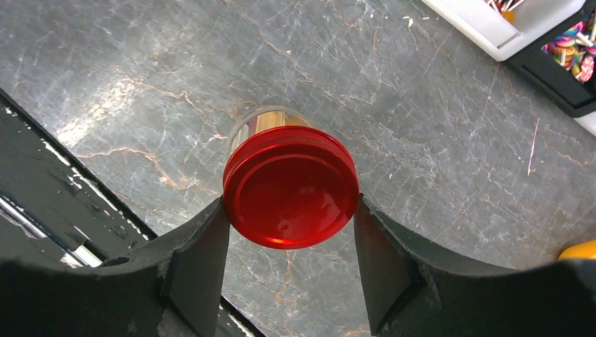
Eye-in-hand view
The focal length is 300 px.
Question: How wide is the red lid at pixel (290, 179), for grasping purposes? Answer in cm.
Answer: About 5.9 centimeters across.

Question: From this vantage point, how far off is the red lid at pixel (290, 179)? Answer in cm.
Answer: That's 13.2 centimeters.

